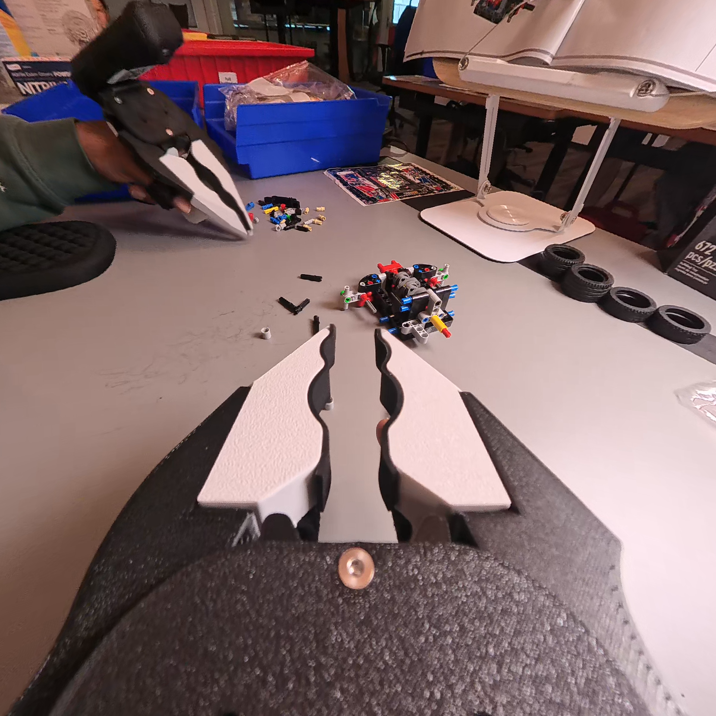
depth of the grey bush at (266, 332)
(A) 51.6 inches
(B) 10.2 inches
(C) 17.5 inches
(D) 30.0 inches
B
depth of point (154, 715)
(A) 2.4 inches
(B) 1.4 inches
B
depth of point (337, 326)
(A) 6.6 inches
(B) 11.0 inches
B
